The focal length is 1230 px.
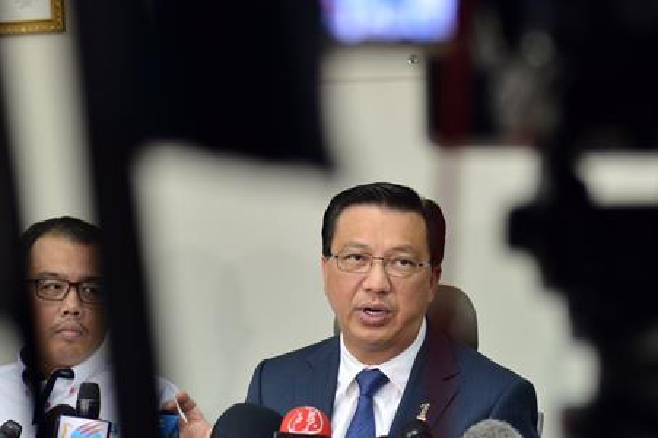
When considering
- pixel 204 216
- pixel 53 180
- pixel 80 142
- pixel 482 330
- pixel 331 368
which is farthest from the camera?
pixel 482 330

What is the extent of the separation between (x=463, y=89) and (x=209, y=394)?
1699mm

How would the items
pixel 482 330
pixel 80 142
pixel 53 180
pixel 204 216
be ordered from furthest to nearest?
pixel 482 330 → pixel 204 216 → pixel 53 180 → pixel 80 142

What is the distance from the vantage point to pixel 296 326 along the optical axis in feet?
9.53

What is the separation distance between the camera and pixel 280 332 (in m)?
2.91

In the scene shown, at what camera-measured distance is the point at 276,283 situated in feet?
9.44

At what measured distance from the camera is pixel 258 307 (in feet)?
9.47

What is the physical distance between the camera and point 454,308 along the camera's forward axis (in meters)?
2.48

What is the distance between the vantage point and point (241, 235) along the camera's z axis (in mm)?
2437

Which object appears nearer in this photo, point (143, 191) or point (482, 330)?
point (143, 191)

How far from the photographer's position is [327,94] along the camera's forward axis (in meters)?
0.39

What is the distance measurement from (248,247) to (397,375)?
638 millimetres

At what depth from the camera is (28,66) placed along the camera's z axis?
0.36 metres

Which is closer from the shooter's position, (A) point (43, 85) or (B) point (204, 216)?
(A) point (43, 85)

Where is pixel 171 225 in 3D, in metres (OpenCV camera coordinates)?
(-0.05, 0.00, 0.39)

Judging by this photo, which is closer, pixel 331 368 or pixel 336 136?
pixel 336 136

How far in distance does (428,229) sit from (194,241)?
1.21 metres

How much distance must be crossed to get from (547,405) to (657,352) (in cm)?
9

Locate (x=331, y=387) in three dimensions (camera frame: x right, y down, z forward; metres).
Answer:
(0.00, 0.30, 2.18)

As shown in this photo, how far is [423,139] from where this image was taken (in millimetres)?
428

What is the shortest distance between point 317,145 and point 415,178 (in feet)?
5.78

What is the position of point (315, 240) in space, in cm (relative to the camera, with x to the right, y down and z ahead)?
(-3, 4, 239)

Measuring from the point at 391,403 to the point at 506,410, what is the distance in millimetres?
241
